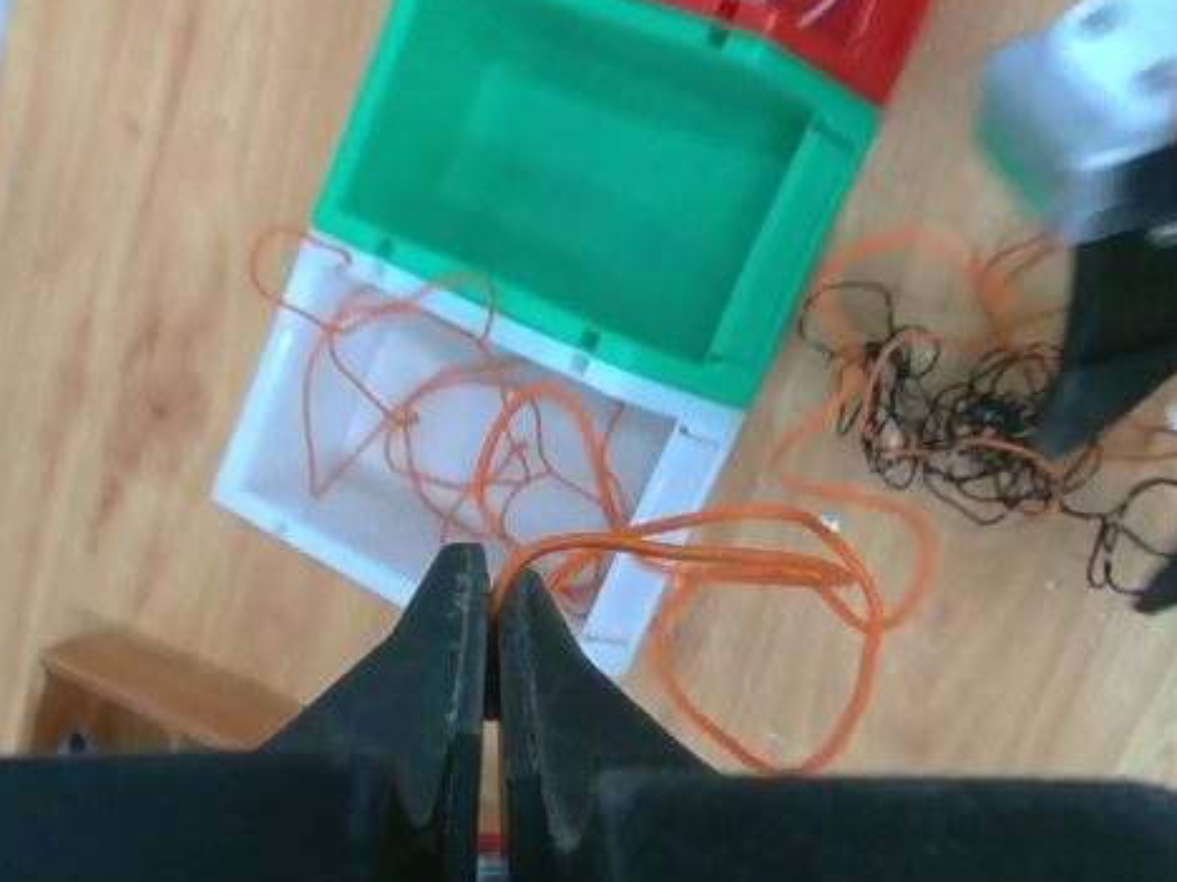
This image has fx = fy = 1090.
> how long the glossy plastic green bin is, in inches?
My estimate is 7.2 inches.
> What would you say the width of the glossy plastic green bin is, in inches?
4.7 inches, roughly.
